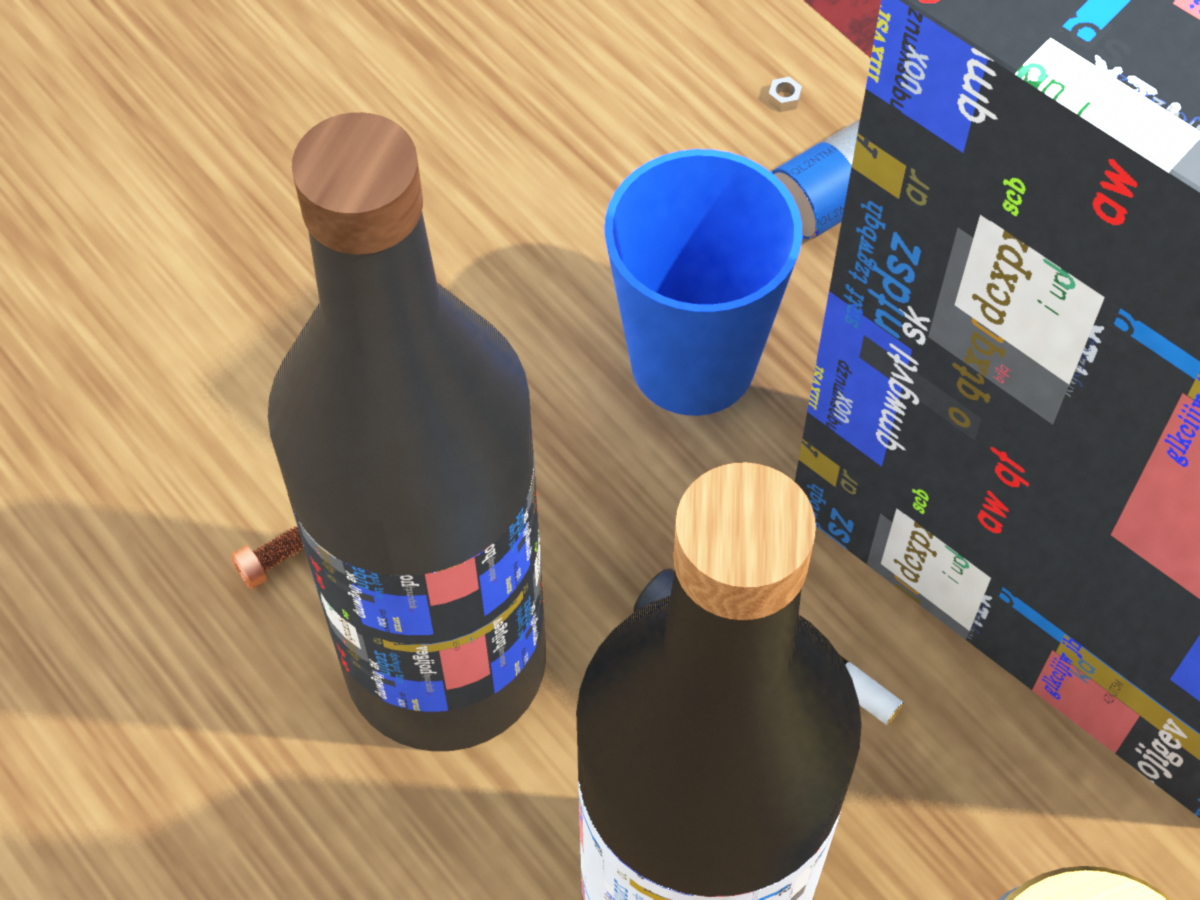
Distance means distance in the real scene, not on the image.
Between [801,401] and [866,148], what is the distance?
0.234m

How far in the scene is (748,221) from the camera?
0.747m

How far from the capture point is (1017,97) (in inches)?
19.61

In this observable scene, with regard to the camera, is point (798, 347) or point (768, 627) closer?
point (768, 627)

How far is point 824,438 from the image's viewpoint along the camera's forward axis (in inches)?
27.62

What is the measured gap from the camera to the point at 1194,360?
0.521 m

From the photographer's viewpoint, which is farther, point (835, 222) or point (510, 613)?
point (835, 222)

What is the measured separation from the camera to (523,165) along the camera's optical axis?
0.842 m

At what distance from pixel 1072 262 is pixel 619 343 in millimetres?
294

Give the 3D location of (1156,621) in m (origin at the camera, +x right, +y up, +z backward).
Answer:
(0.178, -0.055, -0.628)

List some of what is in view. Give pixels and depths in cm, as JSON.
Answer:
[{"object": "bottle", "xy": [718, 713], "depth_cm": 47.2}]

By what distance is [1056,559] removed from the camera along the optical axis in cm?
64.5

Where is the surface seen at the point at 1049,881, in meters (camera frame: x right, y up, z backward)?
(0.125, -0.120, -0.547)

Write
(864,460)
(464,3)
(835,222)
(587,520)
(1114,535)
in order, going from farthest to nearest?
(464,3), (835,222), (587,520), (864,460), (1114,535)

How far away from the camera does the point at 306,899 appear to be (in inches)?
27.07

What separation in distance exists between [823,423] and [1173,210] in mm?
223

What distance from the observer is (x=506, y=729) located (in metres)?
0.718

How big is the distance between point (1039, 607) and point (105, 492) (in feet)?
1.174
